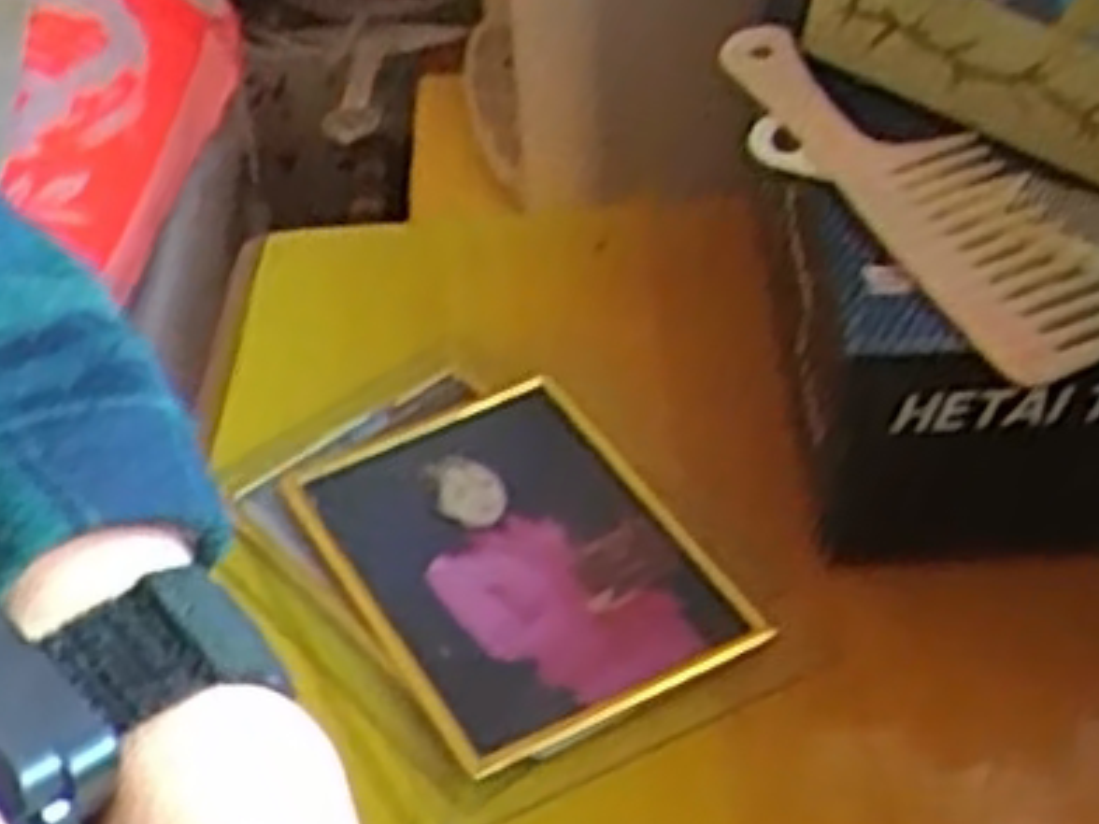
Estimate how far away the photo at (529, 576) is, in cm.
69.1
